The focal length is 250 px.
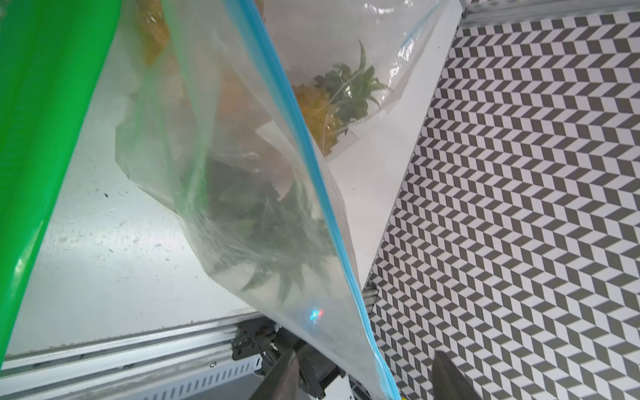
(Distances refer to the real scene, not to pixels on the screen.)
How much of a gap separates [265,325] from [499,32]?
79.0cm

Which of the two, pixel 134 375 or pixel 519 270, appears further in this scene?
pixel 519 270

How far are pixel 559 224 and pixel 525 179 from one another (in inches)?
4.14

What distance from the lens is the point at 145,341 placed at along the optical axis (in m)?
0.360

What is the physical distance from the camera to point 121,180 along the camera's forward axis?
11.62 inches

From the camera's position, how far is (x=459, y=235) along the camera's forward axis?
570mm

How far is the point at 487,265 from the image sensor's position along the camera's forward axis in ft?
1.690

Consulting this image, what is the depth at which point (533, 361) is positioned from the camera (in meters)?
0.432

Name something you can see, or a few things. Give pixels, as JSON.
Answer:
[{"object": "green basket", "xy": [23, 171]}]

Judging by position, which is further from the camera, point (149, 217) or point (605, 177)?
point (605, 177)

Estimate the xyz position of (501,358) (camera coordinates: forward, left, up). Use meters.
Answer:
(0.472, -0.393, -0.322)

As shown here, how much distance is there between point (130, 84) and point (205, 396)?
471 mm

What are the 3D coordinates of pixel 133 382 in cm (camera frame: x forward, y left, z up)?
(36.4, 25.8, -23.9)

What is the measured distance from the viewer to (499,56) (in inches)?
21.52

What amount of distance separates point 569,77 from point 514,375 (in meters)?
0.583

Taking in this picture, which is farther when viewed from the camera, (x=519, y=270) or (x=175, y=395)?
(x=519, y=270)

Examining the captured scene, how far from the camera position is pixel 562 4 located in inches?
17.76

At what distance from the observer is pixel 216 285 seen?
1.323 feet
